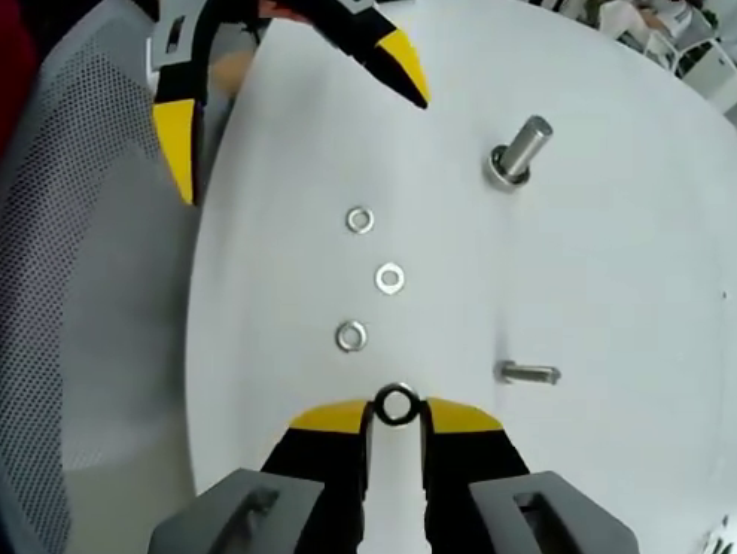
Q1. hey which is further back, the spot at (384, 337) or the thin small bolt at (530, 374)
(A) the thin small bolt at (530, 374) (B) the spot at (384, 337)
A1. (B) the spot at (384, 337)

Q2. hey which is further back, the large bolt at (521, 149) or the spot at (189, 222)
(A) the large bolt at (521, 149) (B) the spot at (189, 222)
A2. (B) the spot at (189, 222)

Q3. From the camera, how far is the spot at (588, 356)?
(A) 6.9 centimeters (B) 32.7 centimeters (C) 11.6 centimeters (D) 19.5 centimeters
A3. (D) 19.5 centimeters

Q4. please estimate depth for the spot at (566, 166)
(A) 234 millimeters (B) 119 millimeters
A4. (A) 234 millimeters

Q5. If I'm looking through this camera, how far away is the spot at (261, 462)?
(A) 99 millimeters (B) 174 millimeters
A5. (B) 174 millimeters

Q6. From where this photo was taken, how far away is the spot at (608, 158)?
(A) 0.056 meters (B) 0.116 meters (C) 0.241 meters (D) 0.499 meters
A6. (C) 0.241 meters

